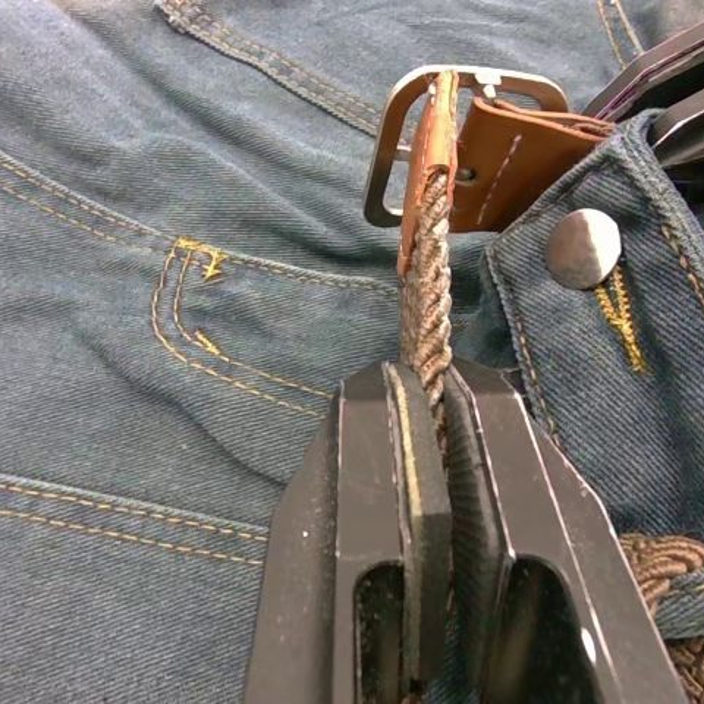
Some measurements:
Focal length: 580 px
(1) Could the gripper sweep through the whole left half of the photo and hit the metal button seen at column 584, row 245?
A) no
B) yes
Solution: A)
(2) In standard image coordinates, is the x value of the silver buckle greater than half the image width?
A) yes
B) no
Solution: A)
